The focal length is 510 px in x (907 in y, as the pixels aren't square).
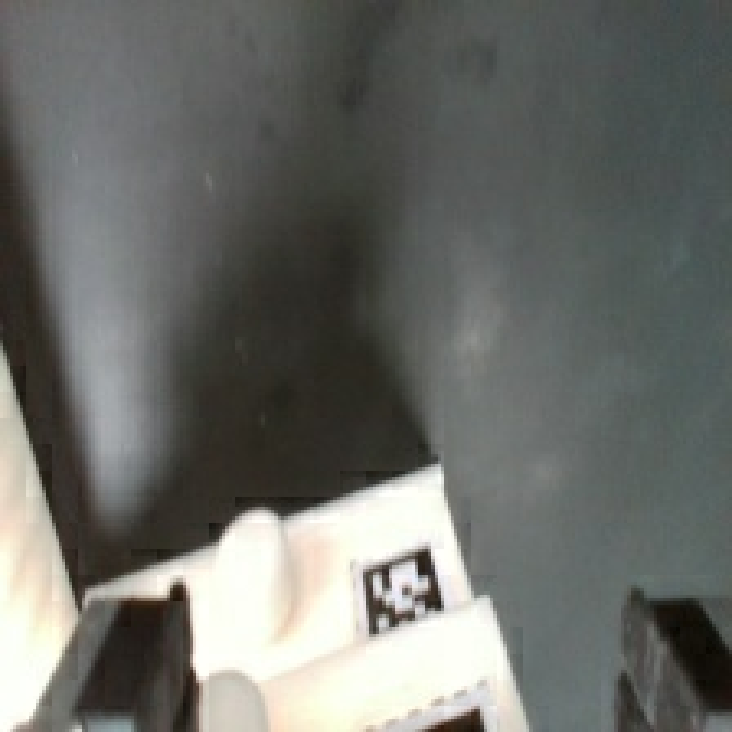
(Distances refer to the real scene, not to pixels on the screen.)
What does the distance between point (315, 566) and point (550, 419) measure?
8.1 centimetres

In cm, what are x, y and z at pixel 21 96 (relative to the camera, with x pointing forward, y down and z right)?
(12.4, -3.6, -8.4)

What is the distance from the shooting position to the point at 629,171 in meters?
0.15

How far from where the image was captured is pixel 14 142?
126mm

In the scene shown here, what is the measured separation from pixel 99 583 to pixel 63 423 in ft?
0.10

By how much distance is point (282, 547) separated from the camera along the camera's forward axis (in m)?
0.14

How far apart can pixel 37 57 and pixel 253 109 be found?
50mm

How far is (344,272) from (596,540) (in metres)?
0.11

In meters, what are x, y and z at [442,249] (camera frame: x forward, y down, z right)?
(0.149, -0.018, 0.021)

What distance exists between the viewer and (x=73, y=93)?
125 millimetres

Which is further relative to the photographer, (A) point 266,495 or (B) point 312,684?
(A) point 266,495

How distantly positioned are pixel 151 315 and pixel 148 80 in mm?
35

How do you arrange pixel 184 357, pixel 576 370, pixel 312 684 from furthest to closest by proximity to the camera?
pixel 576 370 > pixel 184 357 > pixel 312 684

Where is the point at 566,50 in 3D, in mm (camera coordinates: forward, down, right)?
(141, -47, 53)

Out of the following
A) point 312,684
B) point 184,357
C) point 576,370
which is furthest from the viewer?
point 576,370

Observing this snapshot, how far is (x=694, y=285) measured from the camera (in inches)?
6.48

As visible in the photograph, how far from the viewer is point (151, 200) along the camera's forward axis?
0.13m

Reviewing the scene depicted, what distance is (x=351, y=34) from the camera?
5.18 inches

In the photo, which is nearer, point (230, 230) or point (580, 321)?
point (230, 230)

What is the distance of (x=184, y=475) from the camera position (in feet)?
0.51

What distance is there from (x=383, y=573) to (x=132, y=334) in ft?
0.26

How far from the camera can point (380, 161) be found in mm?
140
